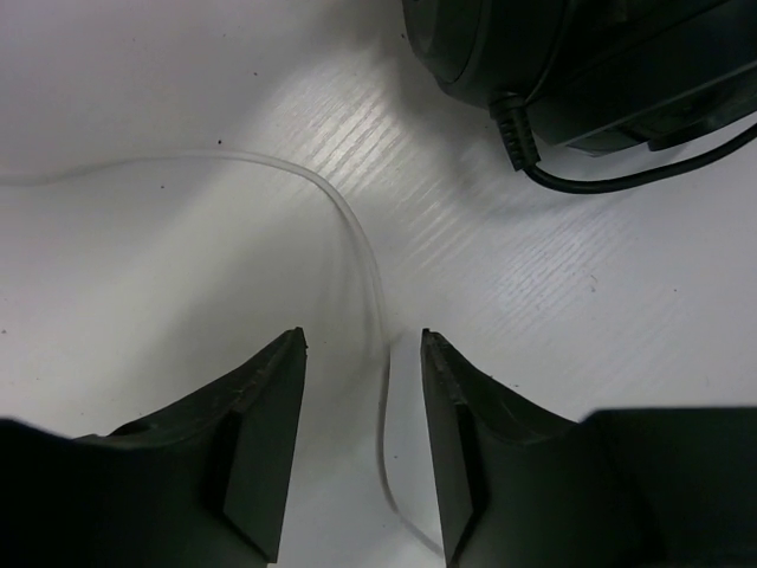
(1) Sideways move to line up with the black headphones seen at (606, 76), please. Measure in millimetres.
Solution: right 57
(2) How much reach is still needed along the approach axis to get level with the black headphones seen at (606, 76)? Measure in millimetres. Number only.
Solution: 20
